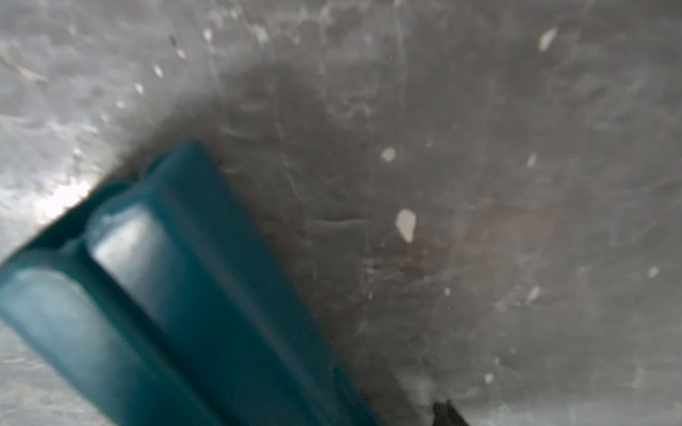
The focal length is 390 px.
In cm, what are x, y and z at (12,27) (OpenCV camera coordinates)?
(-5.4, -2.8, 5.9)

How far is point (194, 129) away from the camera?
0.224ft

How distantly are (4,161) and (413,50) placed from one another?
77mm

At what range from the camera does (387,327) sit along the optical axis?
90 mm

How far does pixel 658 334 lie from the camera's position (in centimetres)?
9.4

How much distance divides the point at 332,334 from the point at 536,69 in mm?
65

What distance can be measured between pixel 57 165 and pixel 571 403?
0.422ft

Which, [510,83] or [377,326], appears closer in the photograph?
[510,83]

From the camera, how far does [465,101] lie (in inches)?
2.69

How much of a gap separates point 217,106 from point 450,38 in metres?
0.041

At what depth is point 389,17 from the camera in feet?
0.203

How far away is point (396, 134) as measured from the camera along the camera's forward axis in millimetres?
70

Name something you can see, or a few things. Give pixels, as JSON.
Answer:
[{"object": "teal pliers", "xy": [206, 319]}]

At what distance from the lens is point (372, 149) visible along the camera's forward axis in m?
0.071

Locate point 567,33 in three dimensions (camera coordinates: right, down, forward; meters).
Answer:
(0.037, -0.027, 0.064)

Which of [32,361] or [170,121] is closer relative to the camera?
[170,121]

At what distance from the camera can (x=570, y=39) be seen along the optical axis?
2.56 inches
